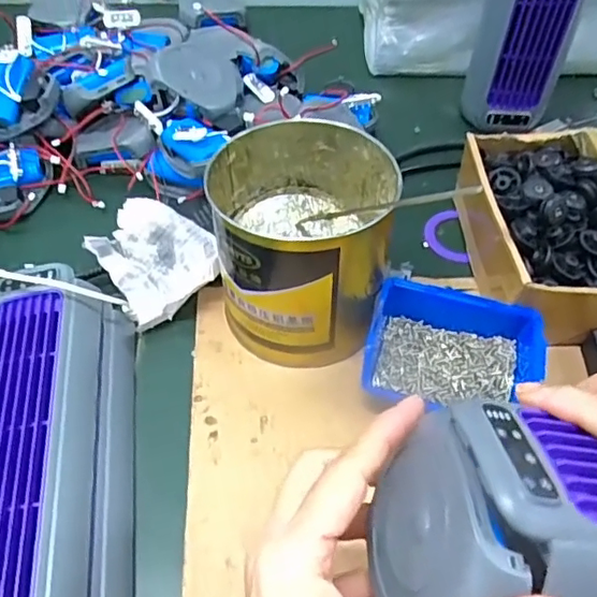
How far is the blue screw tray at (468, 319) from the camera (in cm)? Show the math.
Endpoints: (364, 344), (547, 344)
Actual size ≈ 12.5 cm
Size in pixels = 547 - 364 = 183 px
Focal length ≈ 610 px
Depth = focal length · actual size / size in pixels = 610 · 12.5 / 183 = 41.7 cm
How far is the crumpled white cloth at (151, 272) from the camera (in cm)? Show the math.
Endpoints: (127, 310), (212, 233)
Actual size ≈ 8.7 cm
Size in pixels = √((212 - 127)² + (310 - 233)²) = 115 px
Depth = focal length · actual size / size in pixels = 610 · 8.7 / 115 = 46.1 cm
